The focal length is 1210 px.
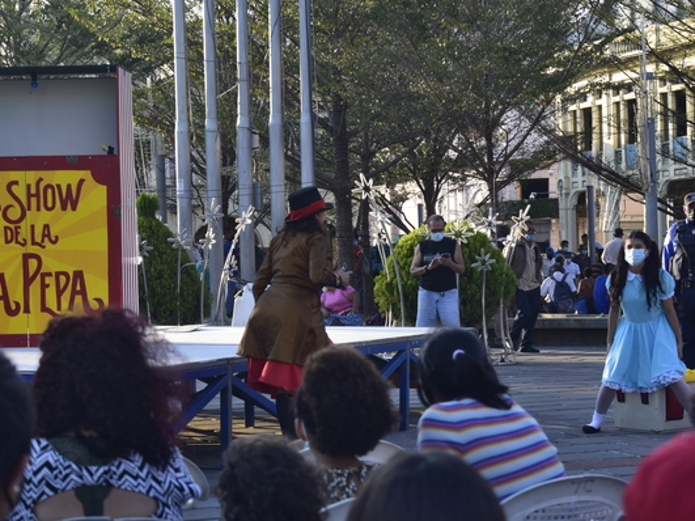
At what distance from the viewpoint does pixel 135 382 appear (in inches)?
149

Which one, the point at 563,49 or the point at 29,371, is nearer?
the point at 29,371

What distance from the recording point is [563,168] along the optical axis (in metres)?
60.5

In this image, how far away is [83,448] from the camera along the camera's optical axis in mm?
3692

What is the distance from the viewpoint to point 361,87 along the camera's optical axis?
2503 cm

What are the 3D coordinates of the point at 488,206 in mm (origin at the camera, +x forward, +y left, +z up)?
(26836, -3149, 1210)

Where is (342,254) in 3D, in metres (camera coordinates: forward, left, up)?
(26.74, 0.12, 0.13)

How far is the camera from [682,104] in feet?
150

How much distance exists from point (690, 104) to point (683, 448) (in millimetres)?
45120

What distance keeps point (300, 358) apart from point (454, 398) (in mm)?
3422

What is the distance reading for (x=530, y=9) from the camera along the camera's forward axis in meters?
23.3

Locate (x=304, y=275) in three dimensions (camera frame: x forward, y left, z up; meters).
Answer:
(7.74, 0.28, -0.10)

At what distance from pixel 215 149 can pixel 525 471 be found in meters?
20.0

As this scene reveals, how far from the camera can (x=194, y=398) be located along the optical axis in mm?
8232

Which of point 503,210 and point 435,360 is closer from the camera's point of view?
point 435,360

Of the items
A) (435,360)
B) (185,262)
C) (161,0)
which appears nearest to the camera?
(435,360)

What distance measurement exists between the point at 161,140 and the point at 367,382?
33.0 metres

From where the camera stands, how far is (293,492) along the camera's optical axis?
3.09 meters

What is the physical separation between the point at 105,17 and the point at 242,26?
7705 mm

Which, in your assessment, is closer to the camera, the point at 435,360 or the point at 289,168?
the point at 435,360

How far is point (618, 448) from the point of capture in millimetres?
8398

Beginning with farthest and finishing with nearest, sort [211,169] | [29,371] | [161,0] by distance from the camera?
[161,0], [211,169], [29,371]

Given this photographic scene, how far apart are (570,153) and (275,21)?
672 cm
